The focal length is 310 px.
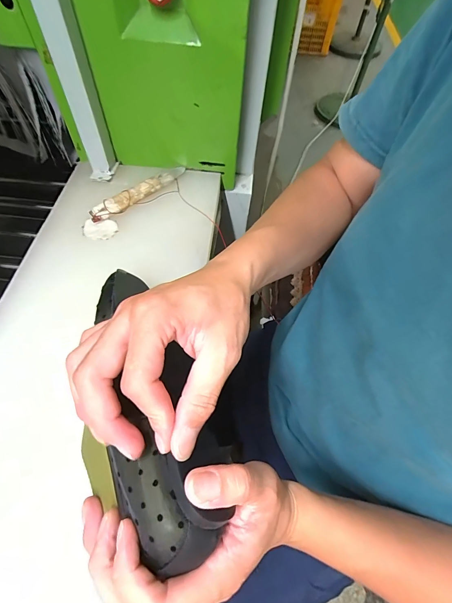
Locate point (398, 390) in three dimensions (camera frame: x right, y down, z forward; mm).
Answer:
(145, 75, 262)

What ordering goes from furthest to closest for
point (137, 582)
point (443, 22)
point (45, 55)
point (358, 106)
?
point (45, 55) → point (358, 106) → point (443, 22) → point (137, 582)

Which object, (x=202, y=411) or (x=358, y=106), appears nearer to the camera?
(x=202, y=411)

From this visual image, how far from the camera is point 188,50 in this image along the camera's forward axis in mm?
364

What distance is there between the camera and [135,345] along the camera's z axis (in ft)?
0.601

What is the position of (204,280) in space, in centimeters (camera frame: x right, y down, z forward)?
(-1.6, -1.5, 21.8)

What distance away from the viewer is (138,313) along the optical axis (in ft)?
0.621

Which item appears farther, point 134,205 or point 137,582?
point 134,205

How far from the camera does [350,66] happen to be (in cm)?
221.0

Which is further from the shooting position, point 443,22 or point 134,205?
point 134,205

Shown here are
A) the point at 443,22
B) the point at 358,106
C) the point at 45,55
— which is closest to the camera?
the point at 443,22

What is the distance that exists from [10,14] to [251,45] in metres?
0.284

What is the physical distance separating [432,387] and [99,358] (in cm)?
23.6

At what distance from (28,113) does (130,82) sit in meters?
0.196

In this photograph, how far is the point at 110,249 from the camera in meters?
0.418

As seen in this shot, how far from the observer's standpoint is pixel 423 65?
0.774 feet

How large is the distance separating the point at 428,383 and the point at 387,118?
228mm

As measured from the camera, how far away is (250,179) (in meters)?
0.540

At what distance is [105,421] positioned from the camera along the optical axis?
0.611ft

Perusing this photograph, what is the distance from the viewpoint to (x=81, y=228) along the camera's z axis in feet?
1.384

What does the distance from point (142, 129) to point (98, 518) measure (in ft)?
1.602

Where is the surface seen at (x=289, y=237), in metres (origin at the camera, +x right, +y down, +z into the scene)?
(0.062, -0.063, 0.301)

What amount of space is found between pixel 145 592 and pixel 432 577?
0.226 m
